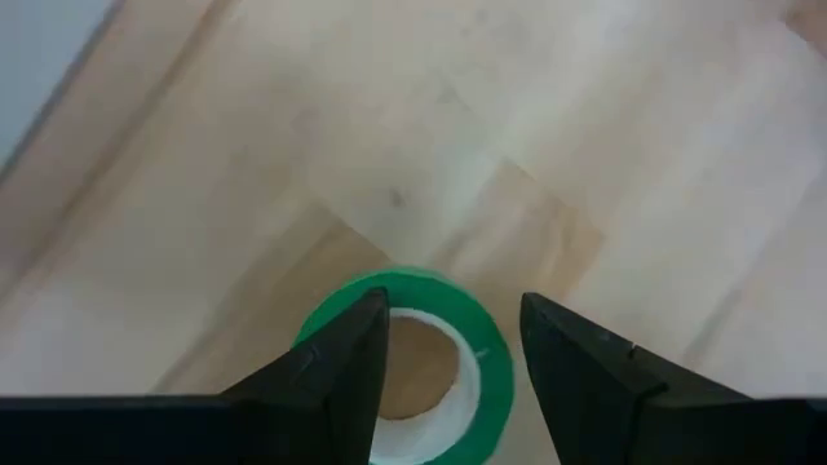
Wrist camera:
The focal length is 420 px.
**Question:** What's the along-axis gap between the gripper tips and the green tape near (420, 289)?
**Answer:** Depth-wise, along the approach, the green tape near (420, 289) lies in front of the fingers by 0.3 in.

